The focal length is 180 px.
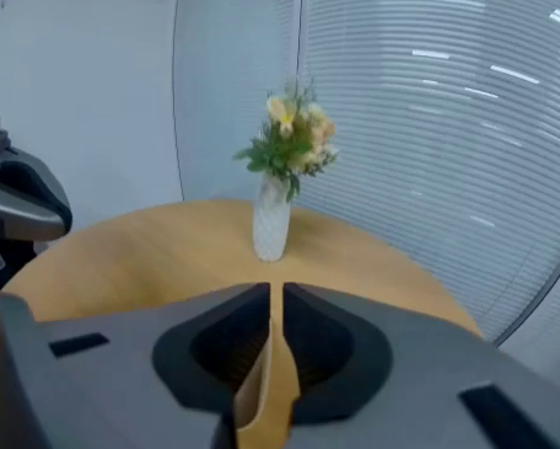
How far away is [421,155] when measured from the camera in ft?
1.420

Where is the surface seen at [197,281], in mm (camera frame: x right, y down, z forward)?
(-164, 118, 354)

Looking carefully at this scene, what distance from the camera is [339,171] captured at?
0.609 metres

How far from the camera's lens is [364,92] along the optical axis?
444 mm

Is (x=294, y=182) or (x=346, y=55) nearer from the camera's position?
(x=294, y=182)

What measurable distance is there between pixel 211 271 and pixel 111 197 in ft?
4.371

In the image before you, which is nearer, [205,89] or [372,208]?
[372,208]

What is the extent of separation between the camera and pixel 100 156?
2.970ft

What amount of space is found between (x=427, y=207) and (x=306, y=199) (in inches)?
17.18

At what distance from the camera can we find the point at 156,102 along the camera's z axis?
0.990 metres

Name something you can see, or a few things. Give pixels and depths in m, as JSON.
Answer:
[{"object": "vase", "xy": [272, 215], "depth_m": 0.347}]

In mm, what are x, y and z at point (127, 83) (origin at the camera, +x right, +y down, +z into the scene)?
(-1056, -921, 799)

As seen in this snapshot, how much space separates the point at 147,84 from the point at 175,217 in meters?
1.163

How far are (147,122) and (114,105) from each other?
0.271 metres

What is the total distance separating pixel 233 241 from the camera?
481mm

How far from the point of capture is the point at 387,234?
59.4 centimetres

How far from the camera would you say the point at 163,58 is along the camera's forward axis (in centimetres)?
85.5

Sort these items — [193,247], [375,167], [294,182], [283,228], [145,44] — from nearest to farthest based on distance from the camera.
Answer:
1. [294,182]
2. [283,228]
3. [193,247]
4. [375,167]
5. [145,44]
